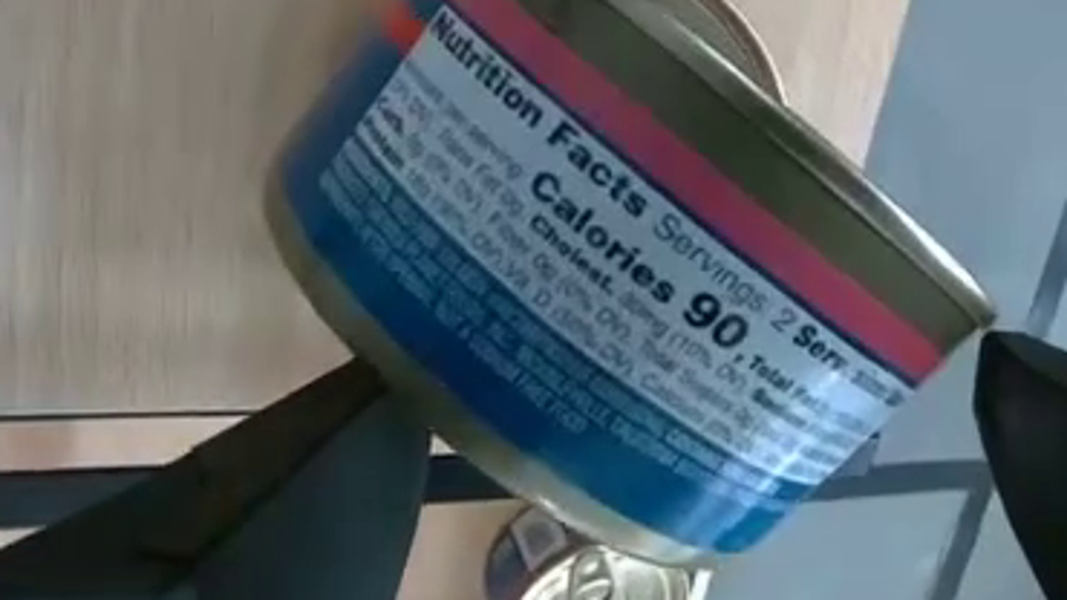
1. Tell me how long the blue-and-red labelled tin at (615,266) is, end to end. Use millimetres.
71 millimetres
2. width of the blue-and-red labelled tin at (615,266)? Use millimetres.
45 millimetres
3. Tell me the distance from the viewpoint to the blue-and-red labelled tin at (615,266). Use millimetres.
89 millimetres
